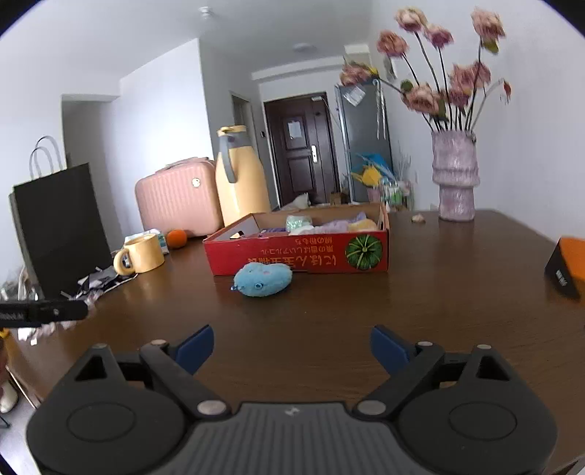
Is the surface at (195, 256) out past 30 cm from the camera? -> Yes
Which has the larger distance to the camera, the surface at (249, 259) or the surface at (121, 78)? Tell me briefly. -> Probably the surface at (121, 78).
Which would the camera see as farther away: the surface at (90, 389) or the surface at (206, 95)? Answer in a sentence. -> It's the surface at (206, 95).
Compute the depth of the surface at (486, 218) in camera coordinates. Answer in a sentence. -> I'd say 61.5 cm.
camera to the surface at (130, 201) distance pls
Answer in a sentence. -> That's 324.6 cm.
